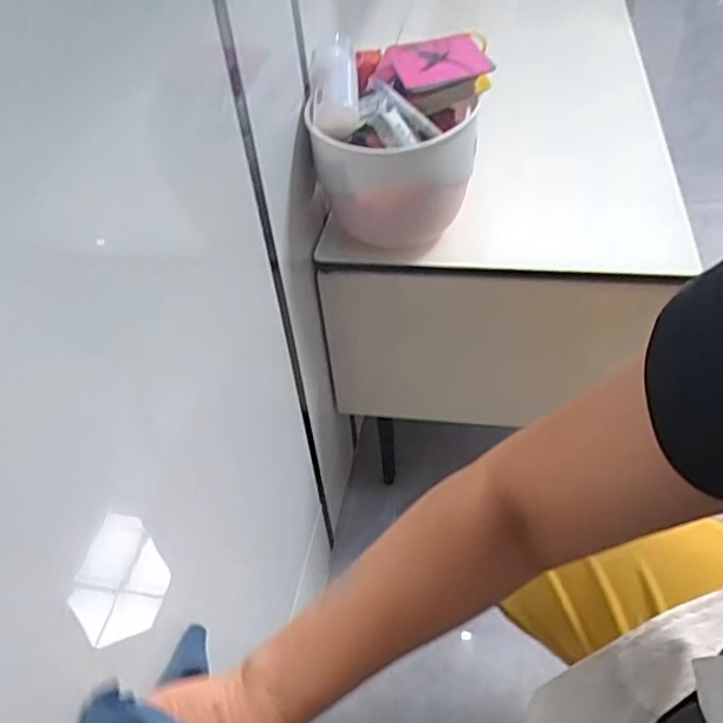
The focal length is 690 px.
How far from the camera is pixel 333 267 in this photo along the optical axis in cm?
76.1

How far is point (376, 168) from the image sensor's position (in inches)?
25.57

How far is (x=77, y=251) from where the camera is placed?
768mm

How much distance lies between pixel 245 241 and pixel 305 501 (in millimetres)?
455

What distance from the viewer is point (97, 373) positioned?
34.39 inches

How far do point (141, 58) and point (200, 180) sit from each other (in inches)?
5.29

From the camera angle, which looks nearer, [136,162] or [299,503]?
[136,162]

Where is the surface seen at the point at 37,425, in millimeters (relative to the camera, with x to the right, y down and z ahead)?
(-416, 83, 885)

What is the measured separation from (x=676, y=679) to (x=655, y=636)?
3.2cm

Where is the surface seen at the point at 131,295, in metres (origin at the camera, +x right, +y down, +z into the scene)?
(-0.270, -0.077, 0.811)

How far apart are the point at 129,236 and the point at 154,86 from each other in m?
0.202

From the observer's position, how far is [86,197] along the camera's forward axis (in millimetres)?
723

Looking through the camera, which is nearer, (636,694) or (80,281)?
(636,694)

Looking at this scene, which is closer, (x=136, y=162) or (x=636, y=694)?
(x=636, y=694)

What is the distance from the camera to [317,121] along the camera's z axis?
659 mm

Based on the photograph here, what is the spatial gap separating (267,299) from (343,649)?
49.1cm

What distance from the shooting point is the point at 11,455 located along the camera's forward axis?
0.889 metres

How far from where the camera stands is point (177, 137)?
0.640 meters

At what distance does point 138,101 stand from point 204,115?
0.214ft

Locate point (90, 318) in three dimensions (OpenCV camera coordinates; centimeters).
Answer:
(-32.4, -5.1, 82.3)

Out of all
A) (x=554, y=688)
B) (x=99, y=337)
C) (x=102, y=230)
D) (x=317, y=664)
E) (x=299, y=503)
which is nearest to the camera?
(x=317, y=664)

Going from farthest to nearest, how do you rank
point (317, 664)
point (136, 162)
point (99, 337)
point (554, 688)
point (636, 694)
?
point (99, 337) → point (136, 162) → point (554, 688) → point (636, 694) → point (317, 664)

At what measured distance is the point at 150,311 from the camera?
0.826m
